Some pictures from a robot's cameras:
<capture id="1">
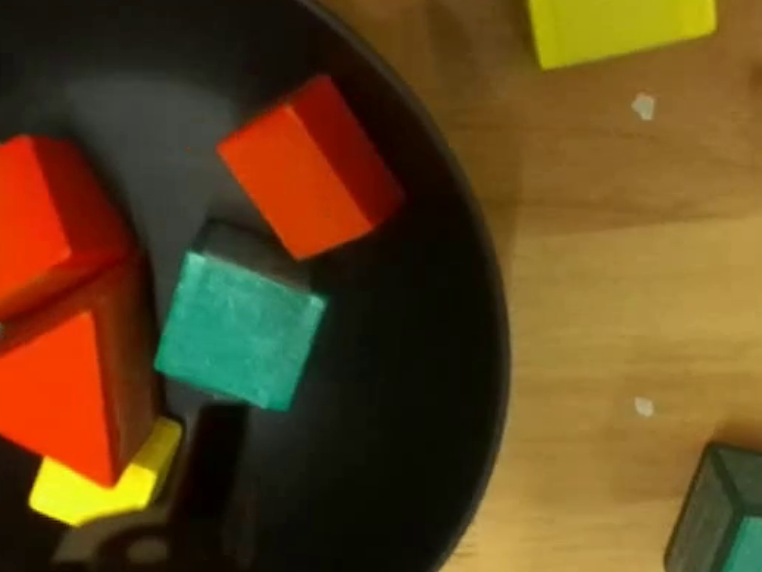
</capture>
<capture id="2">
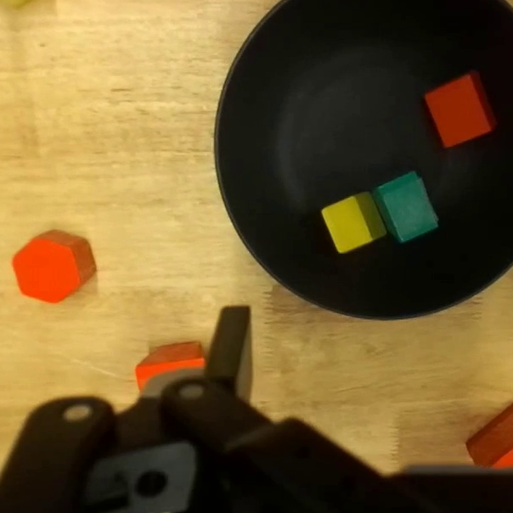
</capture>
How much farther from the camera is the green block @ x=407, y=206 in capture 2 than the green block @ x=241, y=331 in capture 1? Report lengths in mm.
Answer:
95 millimetres.
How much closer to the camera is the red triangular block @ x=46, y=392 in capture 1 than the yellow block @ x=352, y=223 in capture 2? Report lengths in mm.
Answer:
121 millimetres.
